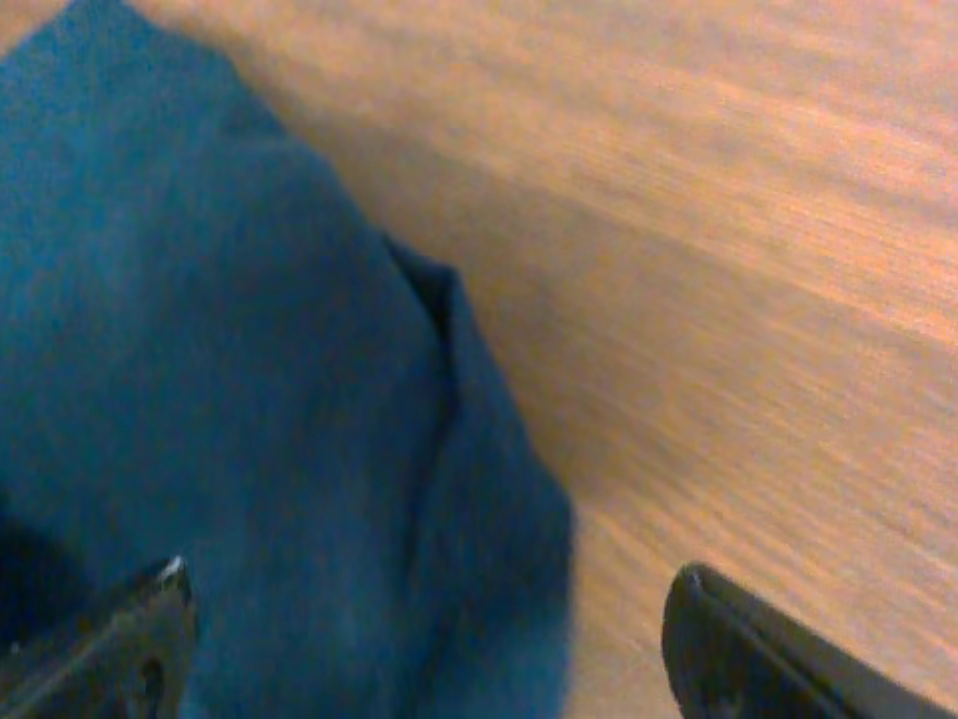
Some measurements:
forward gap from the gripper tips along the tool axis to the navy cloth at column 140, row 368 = 0.11 m
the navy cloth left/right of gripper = left
